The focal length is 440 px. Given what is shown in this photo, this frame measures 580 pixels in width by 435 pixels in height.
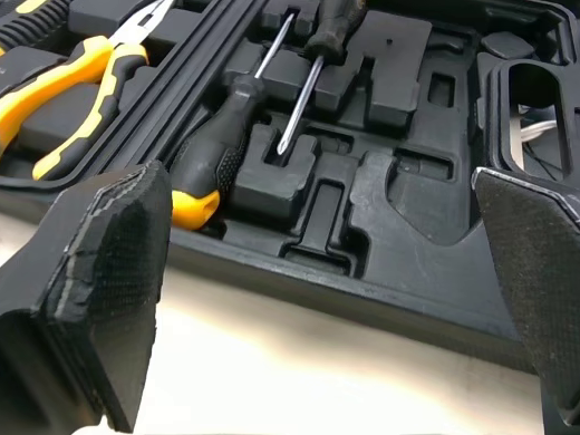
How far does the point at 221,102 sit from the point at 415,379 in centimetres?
15.6

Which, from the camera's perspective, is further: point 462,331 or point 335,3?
point 335,3

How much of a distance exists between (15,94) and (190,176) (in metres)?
0.096

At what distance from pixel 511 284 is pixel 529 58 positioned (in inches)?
8.97

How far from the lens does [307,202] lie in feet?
0.625

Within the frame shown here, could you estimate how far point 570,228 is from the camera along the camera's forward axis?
6.8 centimetres

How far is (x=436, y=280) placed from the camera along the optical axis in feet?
0.525

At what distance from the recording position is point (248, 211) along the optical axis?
0.183 meters

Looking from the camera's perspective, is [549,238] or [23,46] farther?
[23,46]

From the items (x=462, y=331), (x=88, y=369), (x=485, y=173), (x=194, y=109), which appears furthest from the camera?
(x=194, y=109)

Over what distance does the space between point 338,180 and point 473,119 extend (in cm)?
8.4

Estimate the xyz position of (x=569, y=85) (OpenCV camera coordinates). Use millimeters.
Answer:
(146, -69, 221)

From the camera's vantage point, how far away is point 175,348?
0.548 ft

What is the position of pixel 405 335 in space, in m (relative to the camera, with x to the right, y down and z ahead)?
(0.043, 0.043, 0.161)

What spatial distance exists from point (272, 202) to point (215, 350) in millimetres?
62

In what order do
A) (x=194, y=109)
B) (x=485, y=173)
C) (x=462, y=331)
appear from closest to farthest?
(x=485, y=173) < (x=462, y=331) < (x=194, y=109)

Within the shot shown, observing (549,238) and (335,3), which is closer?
(549,238)

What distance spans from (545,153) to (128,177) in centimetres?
21.3

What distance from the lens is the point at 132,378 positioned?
7.2cm

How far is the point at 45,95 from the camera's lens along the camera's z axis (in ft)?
0.663

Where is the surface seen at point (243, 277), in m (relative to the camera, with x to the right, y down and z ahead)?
(-0.017, 0.022, 0.161)

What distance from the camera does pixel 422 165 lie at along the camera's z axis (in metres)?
0.217

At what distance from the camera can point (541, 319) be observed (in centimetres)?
7.6
